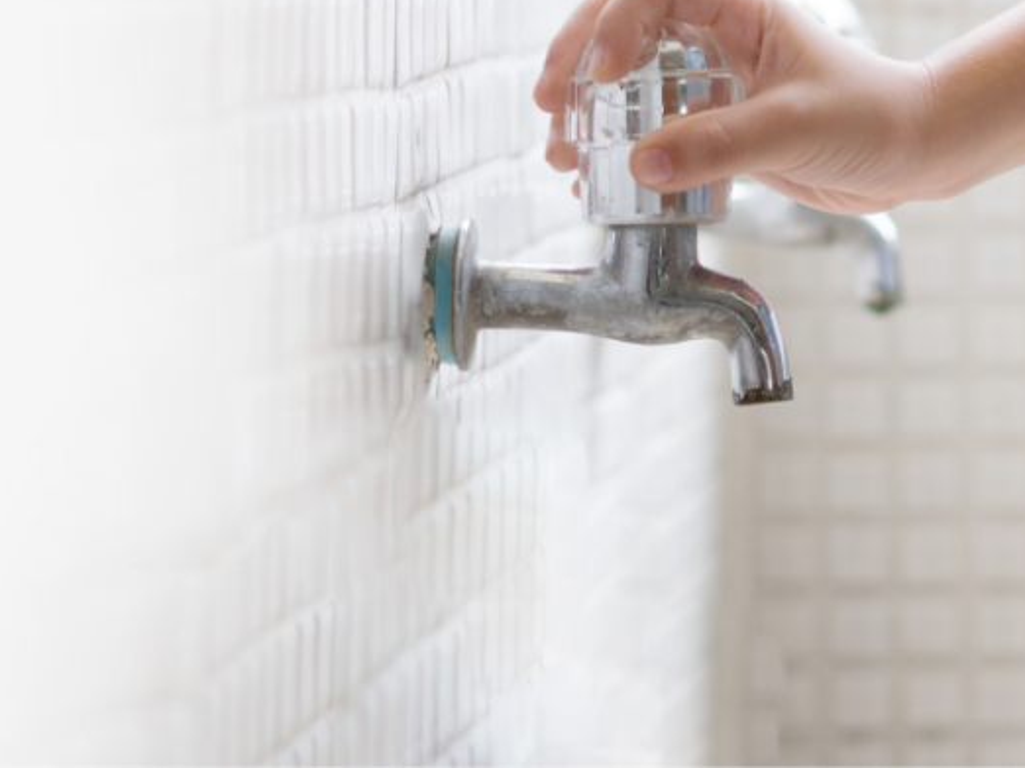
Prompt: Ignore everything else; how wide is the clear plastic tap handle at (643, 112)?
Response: I'd estimate 5.1 cm.

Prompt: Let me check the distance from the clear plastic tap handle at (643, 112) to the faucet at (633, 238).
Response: About 3.7 cm, straight-line.

